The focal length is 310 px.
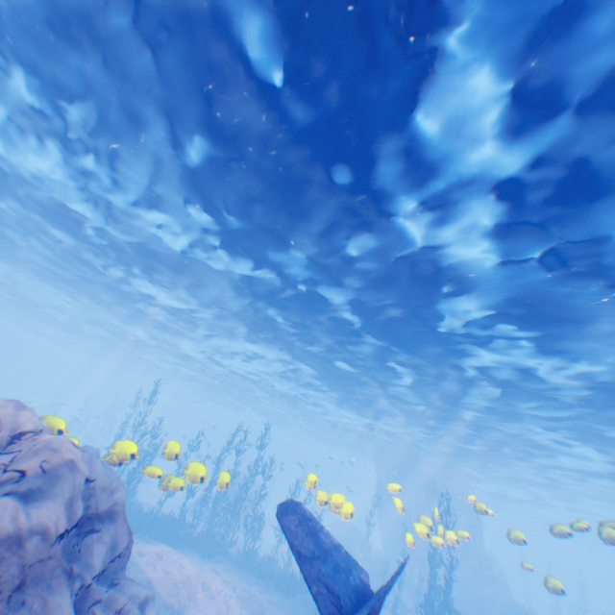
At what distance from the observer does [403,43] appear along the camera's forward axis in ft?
20.5

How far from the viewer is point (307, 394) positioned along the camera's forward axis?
30047 mm

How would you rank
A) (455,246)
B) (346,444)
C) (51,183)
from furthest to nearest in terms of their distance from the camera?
1. (346,444)
2. (51,183)
3. (455,246)

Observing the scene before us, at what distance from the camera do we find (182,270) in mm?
17203

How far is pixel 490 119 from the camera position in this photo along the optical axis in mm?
6836

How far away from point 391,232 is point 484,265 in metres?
3.29

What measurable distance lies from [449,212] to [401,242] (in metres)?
1.87

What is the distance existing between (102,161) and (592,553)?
315 ft

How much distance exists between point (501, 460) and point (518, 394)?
1571 centimetres

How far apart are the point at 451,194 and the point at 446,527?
18.9 metres

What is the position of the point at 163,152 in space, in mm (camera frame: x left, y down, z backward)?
(4942, -5339, -10578)

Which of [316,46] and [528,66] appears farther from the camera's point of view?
[316,46]

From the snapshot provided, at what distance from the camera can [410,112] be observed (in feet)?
23.7

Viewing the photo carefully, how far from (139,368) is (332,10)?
52.4 meters

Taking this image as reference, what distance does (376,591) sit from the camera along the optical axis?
19.9 ft

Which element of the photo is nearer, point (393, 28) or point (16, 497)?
point (16, 497)

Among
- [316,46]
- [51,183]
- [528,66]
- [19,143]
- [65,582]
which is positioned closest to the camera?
[65,582]

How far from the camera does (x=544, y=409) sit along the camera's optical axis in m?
17.3

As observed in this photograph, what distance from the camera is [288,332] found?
19594 mm

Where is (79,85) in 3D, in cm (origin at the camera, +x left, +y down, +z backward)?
(700, -683, -944)

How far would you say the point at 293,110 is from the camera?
802cm

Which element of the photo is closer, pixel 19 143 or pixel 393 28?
pixel 393 28

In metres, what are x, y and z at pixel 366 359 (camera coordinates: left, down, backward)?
(-3.70, 3.28, -19.23)
